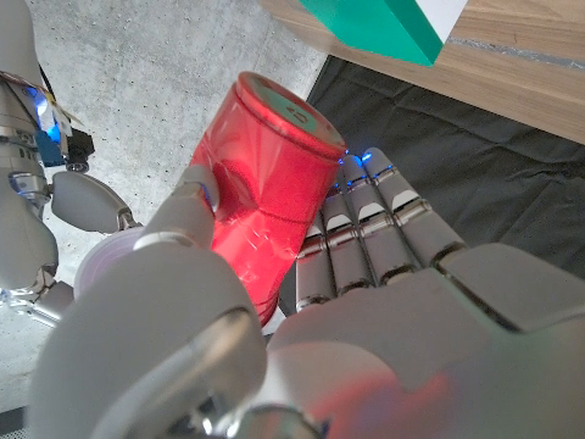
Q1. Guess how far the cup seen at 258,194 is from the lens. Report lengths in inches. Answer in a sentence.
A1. That's 3.9 inches.

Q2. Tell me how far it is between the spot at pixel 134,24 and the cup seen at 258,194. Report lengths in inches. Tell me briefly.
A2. Just about 34.2 inches.

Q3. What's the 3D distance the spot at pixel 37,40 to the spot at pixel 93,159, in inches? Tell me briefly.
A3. About 10.6 inches.

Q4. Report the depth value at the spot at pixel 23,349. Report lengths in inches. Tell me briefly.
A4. Depth: 39.7 inches.

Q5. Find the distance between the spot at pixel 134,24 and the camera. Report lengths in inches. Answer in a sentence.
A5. It's about 29.1 inches away.

